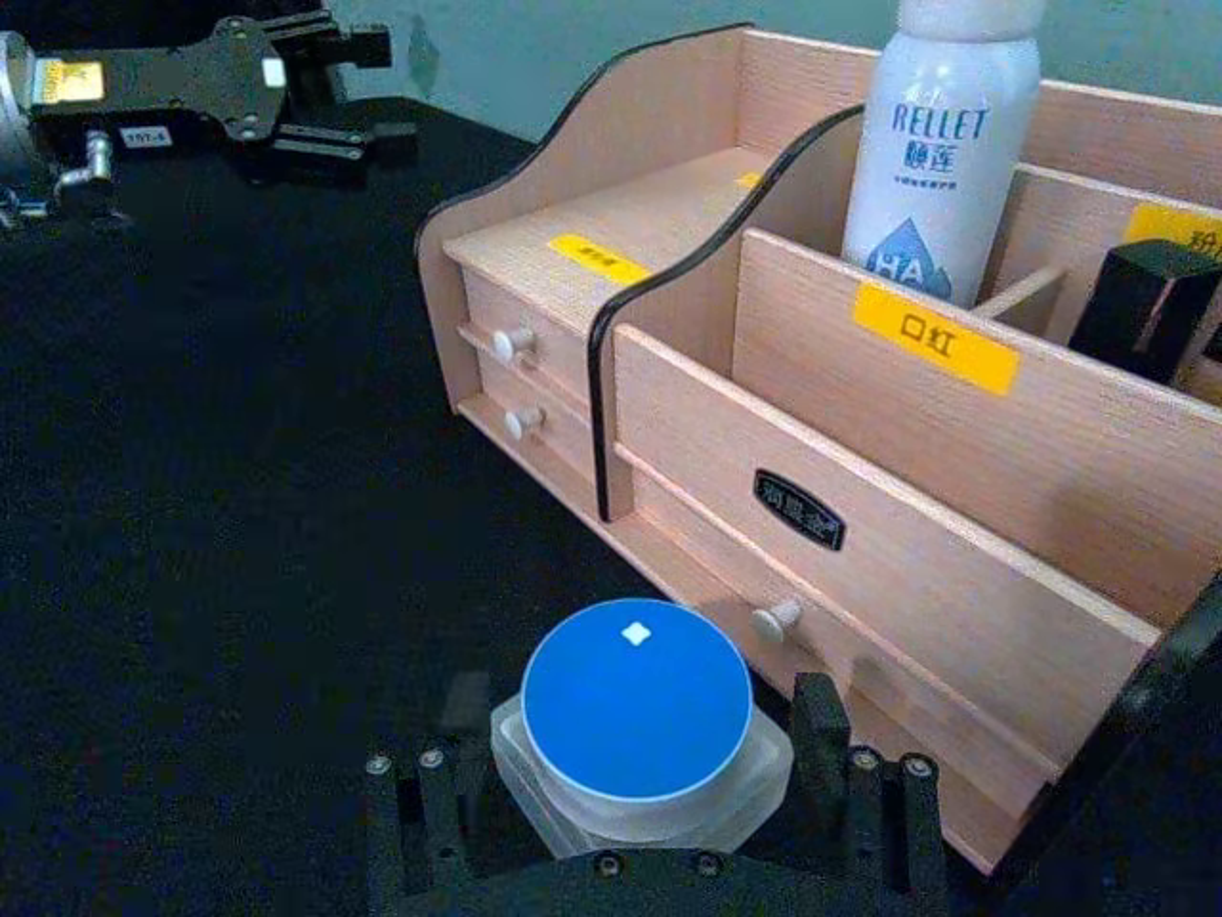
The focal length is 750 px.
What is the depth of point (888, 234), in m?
0.222
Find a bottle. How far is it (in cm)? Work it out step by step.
Location: (957, 81)
Edges: (866, 113), (1016, 157)
Span in the image = sqrt((1016 - 866)^2 + (157 - 113)^2) = 156 px
Real span ≈ 4.2 cm
Distance from the camera = focal length * real span / span in the image = 750 * 4.2 / 156 = 20.2 cm
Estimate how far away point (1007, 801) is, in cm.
19.0
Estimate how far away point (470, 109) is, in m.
0.730
